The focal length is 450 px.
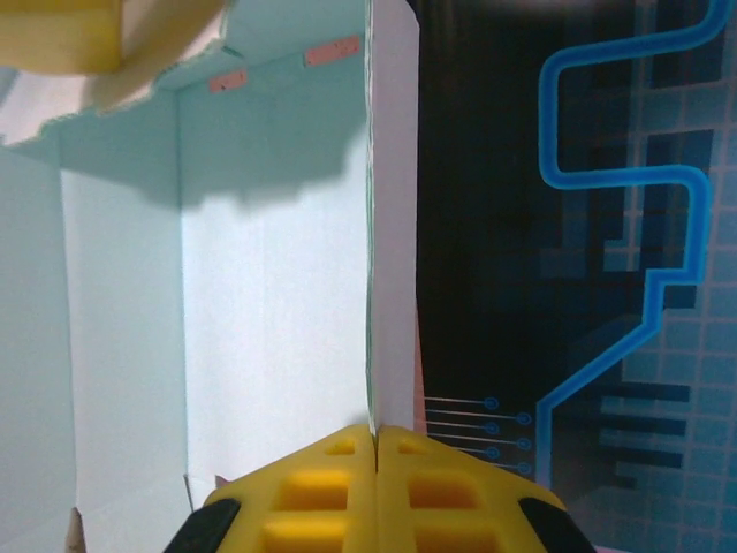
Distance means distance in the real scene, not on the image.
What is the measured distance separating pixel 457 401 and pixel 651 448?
0.224 m

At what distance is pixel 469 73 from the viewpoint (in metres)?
0.457

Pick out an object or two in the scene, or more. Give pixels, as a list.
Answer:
- paper box (265, 288)

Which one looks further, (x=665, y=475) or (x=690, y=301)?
(x=665, y=475)

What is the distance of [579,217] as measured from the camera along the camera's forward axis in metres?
0.464

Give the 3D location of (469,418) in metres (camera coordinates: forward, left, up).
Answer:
(0.579, -0.128, -0.177)

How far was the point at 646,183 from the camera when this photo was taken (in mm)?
436

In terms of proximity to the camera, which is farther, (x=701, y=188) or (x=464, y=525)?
(x=701, y=188)

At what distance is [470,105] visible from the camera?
0.465 metres

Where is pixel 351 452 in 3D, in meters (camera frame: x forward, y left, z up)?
(0.079, 0.003, -0.030)

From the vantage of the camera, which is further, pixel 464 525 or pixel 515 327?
pixel 515 327

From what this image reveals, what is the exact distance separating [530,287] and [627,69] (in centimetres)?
22.9

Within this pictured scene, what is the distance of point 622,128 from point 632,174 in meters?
0.046

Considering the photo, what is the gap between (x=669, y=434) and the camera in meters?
0.501

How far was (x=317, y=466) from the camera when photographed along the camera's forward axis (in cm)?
7.3

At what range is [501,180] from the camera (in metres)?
0.479

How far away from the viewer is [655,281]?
0.459 m

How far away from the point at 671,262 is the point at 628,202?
2.96 inches
